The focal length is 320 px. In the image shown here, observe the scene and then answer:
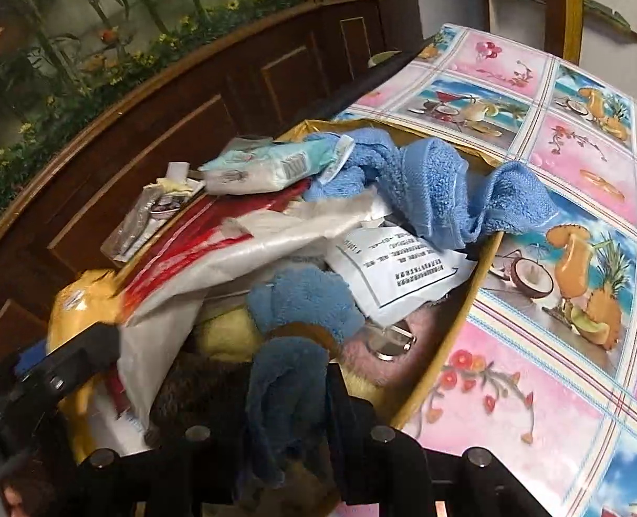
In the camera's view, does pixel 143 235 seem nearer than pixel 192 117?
Yes

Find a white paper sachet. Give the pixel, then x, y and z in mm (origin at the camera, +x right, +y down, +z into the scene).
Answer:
(399, 270), at (36, 5, 140)

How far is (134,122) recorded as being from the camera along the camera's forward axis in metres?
0.697

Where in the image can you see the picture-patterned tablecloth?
[609, 259]

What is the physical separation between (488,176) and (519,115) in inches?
7.59

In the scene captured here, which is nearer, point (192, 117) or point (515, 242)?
point (515, 242)

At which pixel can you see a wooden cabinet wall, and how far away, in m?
[189,107], 0.808 m

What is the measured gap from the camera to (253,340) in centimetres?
12.7

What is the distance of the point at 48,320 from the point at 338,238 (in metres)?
0.947

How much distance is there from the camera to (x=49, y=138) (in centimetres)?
56.9

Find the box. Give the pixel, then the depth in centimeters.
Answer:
(457,319), 12.4 centimeters

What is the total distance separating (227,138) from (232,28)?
385 millimetres

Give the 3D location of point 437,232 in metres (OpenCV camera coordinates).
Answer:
(0.063, -0.015, 0.165)

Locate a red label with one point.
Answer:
[181, 235]

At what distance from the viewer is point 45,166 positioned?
0.568 m

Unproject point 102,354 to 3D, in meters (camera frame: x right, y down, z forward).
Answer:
(-0.090, 0.038, 0.108)

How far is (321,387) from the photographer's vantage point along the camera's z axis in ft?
0.321

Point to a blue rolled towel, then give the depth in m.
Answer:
(294, 343), 0.101 m

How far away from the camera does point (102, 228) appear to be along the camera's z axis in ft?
2.427

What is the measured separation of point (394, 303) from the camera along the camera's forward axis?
0.133 meters

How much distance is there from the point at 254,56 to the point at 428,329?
3.440 feet

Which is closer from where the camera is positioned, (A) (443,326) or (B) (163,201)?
(A) (443,326)

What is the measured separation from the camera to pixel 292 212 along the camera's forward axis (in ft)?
0.555
